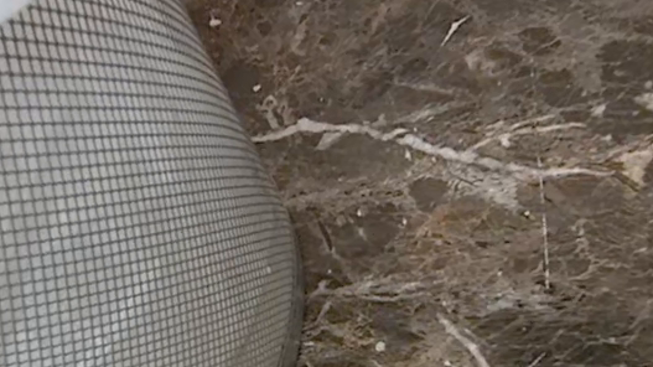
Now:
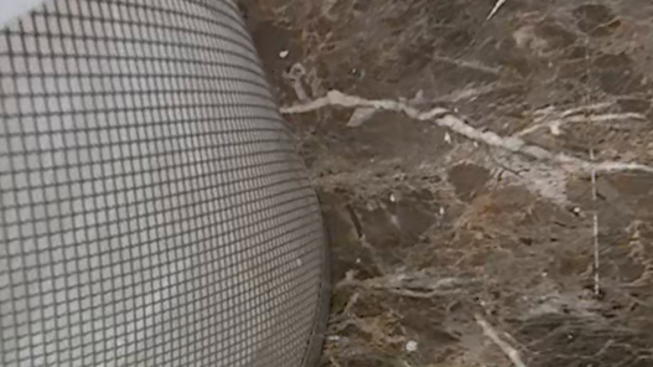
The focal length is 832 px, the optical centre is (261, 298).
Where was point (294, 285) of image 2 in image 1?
[265, 291]
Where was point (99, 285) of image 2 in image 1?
[77, 285]
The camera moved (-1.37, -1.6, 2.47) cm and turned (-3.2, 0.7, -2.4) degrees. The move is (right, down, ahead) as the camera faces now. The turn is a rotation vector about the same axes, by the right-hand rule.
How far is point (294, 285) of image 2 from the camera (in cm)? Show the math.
In image 1: (265, 291)
Lens distortion: small
Without the rotation = (265, 291) rotated by (3.2, -0.7, 2.4) degrees = (256, 244)
Shift in y = 244 - 285 = -41 px
Pixels from centre = 244 - 298 = -54 px
Depth = (focal length × move down - pixels from centre × move ahead) / shift = (832 × (-1.6) - (-54) × 2.47) / (-41) = (-1331.2 - (-133.38)) / (-41) = -1197.82 / (-41) = 29.2 cm
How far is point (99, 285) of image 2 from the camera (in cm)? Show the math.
In image 1: (77, 285)
Lens distortion: small
Without the rotation = (77, 285) rotated by (3.2, -0.7, 2.4) degrees = (67, 230)
Shift in y = 230 - 285 = -55 px
Pixels from centre = 230 - 298 = -68 px
Depth = (focal length × move down - pixels from centre × move ahead) / shift = (832 × (-1.6) - (-68) × 2.47) / (-55) = (-1331.2 - (-167.96)) / (-55) = -1163.24 / (-55) = 21.1 cm
